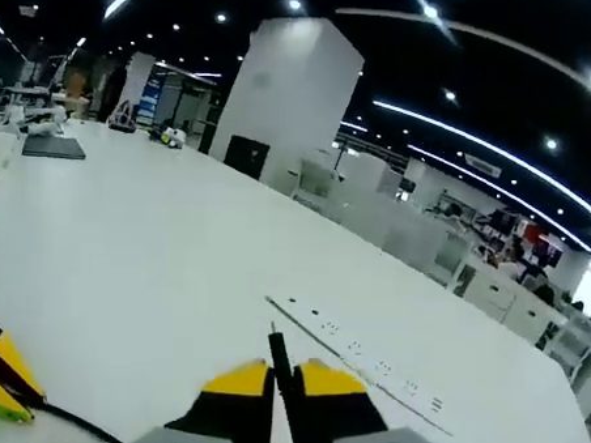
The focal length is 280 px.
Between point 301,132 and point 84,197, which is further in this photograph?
point 301,132

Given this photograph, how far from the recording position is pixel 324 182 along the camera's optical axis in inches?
101.19

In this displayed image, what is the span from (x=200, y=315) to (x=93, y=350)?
0.124 metres

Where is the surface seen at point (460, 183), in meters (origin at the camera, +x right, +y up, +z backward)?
(3.613, 0.848, -5.199)

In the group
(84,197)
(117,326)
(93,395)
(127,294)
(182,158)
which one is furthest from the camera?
(182,158)

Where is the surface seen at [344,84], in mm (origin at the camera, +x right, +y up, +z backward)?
(673, 1841, -3330)

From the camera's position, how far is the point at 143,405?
138mm

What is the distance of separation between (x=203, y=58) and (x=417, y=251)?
18.906 ft

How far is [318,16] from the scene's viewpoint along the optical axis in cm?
281.0

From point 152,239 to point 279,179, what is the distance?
270.4cm

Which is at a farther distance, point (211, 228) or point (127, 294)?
point (211, 228)

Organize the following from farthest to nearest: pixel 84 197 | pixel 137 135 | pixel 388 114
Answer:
pixel 388 114
pixel 137 135
pixel 84 197

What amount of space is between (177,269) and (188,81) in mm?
5337

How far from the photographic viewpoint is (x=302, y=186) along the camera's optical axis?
107.62 inches

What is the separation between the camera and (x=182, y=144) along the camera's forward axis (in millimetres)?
1282

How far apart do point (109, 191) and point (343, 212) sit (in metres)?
0.870

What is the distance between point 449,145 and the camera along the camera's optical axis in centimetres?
509.1

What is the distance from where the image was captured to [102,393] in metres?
0.128

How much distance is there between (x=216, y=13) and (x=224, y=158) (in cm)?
262.1

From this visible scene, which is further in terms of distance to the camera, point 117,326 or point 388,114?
point 388,114

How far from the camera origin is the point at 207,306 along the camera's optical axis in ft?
0.929

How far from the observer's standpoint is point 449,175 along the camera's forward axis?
5.284m

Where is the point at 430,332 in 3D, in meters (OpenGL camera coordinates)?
(0.249, -0.199, -0.429)
